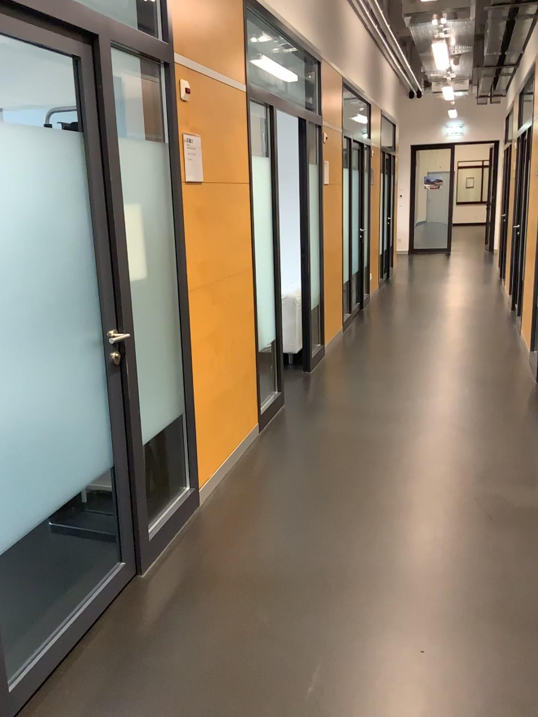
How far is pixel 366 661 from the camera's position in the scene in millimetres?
2249

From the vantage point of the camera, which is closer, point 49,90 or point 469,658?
point 469,658

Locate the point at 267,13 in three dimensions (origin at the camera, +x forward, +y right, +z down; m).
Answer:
(4.42, -0.01, -2.25)

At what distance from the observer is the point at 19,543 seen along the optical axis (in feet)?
9.88

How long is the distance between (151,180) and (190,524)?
5.22 ft

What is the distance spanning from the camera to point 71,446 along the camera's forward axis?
2.37 m

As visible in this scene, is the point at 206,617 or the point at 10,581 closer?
the point at 206,617

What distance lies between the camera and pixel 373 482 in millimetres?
3626

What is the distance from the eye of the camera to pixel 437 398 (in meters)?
4.89

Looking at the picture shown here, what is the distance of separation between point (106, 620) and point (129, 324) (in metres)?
1.09

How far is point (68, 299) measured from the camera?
91.4 inches

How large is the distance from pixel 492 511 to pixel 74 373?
2.06 meters

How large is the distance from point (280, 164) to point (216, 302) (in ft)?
5.01

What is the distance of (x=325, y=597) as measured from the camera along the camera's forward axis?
2617 mm

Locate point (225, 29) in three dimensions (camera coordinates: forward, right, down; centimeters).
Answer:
(364, -23, -177)

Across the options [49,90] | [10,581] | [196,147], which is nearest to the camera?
[10,581]

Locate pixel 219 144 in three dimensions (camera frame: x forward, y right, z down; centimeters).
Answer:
(359, -26, -113)

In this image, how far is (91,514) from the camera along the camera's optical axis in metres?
3.18

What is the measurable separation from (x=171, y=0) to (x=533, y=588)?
284cm

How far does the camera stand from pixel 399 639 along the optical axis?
7.74ft

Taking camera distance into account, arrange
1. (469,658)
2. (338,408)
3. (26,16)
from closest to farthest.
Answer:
1. (26,16)
2. (469,658)
3. (338,408)

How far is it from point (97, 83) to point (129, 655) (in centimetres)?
195

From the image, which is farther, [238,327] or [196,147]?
[238,327]
